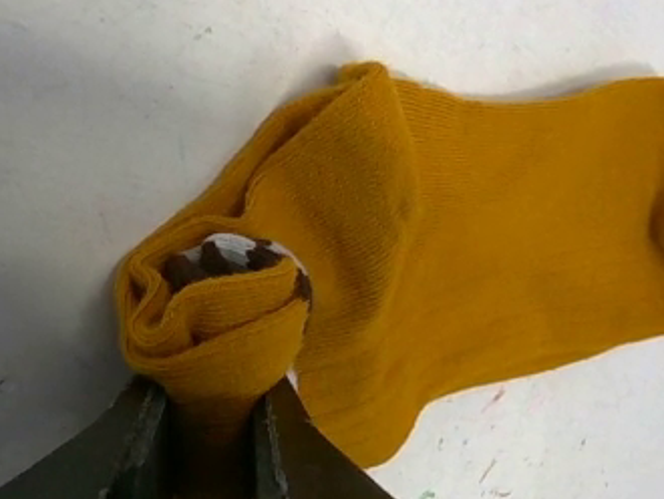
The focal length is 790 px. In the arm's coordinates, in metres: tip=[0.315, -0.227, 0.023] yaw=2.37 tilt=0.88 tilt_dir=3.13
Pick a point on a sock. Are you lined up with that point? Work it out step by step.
Sock: at (479, 242)
Where the gripper would land, going straight down: (177, 357)
Gap right in the image: about 0.091 m
Gap up in the image: about 0.010 m
Image right, in the arm's axes = (cos(yaw), sin(yaw)) = (cos(2.37), sin(2.37)) = (-0.717, 0.697)
Image up, in the arm's axes = (-sin(yaw), cos(yaw)) = (-0.697, -0.717)
Move = gap right * image right + gap up * image up = 0.091 * (-0.717, 0.697) + 0.010 * (-0.697, -0.717) = (-0.072, 0.056) m
Target = tip + move = (0.315, -0.227) + (-0.072, 0.056) = (0.243, -0.171) m
Length of the move = sqrt((-0.072)^2 + 0.056^2) = 0.091 m
Lined up (within 0.02 m)? 0.091 >= 0.02, so no
